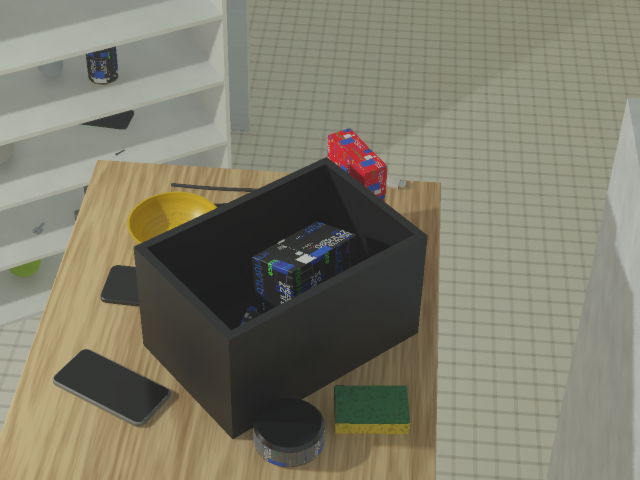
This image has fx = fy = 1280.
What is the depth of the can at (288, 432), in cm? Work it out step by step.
True size ≈ 8.3 cm
Edge pixels: (254, 432), (324, 432)
Size in pixels = 324 - 254 = 70 px
Depth = focal length * true size / size in pixels = 1280 * 8.3 / 70 = 151.8 cm
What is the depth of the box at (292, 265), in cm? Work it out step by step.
True size ≈ 13.9 cm
Edge pixels: (255, 285), (353, 234)
Size in pixels = sqrt((353 - 255)^2 + (285 - 234)^2) = 110 px
Depth = focal length * true size / size in pixels = 1280 * 13.9 / 110 = 161.7 cm
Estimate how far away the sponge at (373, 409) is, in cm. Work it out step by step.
True size ≈ 9.0 cm
Edge pixels: (334, 409), (408, 409)
Size in pixels = 408 - 334 = 74 px
Depth = focal length * true size / size in pixels = 1280 * 9.0 / 74 = 155.7 cm
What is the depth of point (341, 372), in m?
1.62
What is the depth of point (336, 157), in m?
1.73
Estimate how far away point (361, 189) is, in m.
1.64
